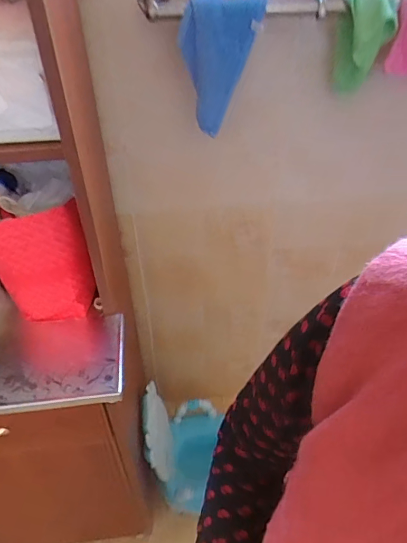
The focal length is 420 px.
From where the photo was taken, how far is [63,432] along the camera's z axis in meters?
0.739

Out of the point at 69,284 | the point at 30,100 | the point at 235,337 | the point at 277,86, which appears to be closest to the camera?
the point at 30,100

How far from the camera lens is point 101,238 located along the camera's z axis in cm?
104.1

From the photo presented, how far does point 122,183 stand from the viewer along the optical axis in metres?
1.029

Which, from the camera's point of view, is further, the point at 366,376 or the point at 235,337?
the point at 235,337

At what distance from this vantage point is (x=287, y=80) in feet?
2.736

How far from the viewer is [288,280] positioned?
4.054 feet

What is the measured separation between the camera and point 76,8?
66.3 cm

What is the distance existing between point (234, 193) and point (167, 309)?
0.396m

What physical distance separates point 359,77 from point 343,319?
2.291 feet

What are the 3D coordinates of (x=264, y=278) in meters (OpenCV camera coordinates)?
(0.178, 0.021, 1.225)

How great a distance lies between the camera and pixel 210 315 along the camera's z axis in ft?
4.259

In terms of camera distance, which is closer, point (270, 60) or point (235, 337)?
point (270, 60)

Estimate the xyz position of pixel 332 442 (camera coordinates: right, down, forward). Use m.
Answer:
(0.074, 0.098, 0.241)

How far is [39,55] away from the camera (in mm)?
504

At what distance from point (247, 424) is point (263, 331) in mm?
992

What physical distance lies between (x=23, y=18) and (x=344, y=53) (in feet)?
1.681

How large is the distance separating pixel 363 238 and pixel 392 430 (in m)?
1.014

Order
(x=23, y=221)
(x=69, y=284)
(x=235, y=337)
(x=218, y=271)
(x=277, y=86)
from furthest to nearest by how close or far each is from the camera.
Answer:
(x=235, y=337) > (x=218, y=271) > (x=277, y=86) > (x=69, y=284) > (x=23, y=221)

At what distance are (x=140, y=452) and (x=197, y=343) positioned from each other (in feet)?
1.368

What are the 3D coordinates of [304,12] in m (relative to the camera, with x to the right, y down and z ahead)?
(0.165, -0.424, 0.693)

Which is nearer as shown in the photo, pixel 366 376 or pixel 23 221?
pixel 366 376

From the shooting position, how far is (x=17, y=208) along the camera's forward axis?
71.6 cm
